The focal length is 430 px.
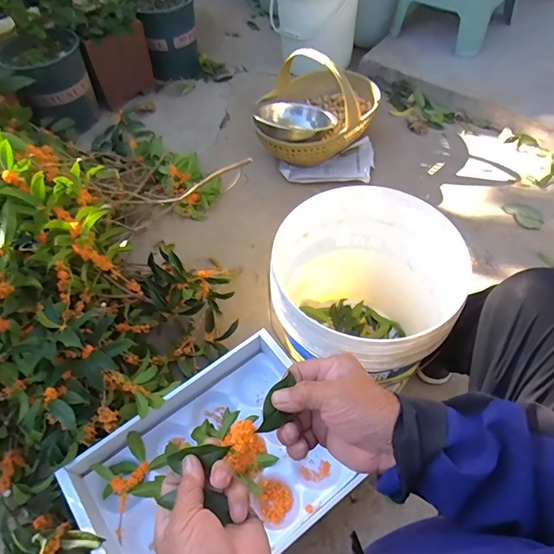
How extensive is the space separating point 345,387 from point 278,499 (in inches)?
21.75

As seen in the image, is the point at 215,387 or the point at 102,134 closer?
the point at 215,387

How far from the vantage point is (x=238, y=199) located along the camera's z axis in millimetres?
1314

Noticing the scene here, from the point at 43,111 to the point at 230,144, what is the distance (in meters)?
0.69

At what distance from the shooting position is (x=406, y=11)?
70.50 inches

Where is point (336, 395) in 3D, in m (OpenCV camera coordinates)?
(0.049, 0.096, 0.346)

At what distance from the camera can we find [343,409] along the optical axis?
339mm

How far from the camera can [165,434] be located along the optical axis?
0.84m

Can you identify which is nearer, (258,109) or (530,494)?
(530,494)

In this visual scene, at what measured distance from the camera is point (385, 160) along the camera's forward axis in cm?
142.2

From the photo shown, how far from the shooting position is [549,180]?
1.38 meters

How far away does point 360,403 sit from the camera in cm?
34.1

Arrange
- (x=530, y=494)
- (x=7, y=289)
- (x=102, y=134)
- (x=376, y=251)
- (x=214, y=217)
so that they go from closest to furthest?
(x=530, y=494) < (x=7, y=289) < (x=376, y=251) < (x=214, y=217) < (x=102, y=134)

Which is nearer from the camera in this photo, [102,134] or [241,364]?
[241,364]

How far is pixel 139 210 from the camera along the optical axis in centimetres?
124.1

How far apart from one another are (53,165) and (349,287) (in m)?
0.78

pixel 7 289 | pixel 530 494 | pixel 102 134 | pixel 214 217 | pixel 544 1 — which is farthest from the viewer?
pixel 544 1

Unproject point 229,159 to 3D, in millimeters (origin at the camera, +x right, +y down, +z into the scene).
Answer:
(-162, -400, 1454)

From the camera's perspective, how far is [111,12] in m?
1.50

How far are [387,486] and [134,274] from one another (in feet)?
2.97

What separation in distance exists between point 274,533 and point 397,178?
1.07m

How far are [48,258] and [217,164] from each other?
2.577 ft

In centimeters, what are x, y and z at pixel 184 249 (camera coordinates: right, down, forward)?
(-26.2, -7.9, 121.0)
